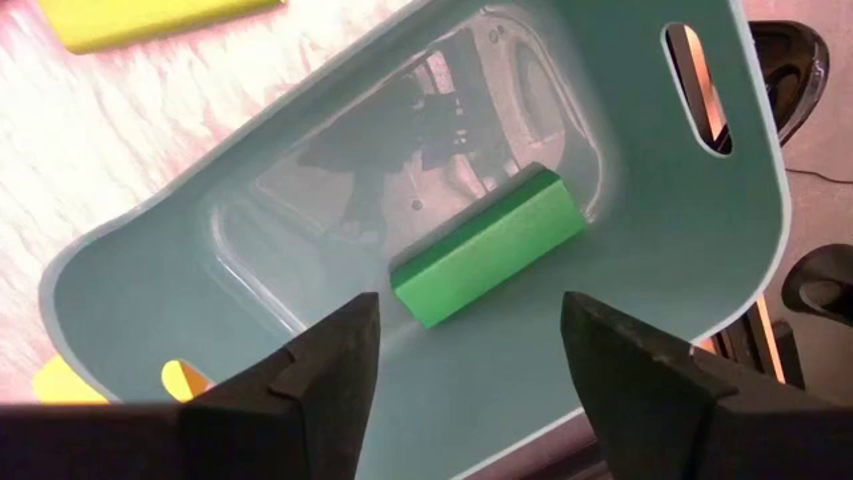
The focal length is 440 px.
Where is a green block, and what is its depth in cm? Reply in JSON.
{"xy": [487, 260], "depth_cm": 20.2}
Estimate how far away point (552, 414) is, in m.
0.160
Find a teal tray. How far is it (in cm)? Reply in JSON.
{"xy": [707, 268], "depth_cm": 15.4}
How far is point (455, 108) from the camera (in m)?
0.189
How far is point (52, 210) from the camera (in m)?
0.187
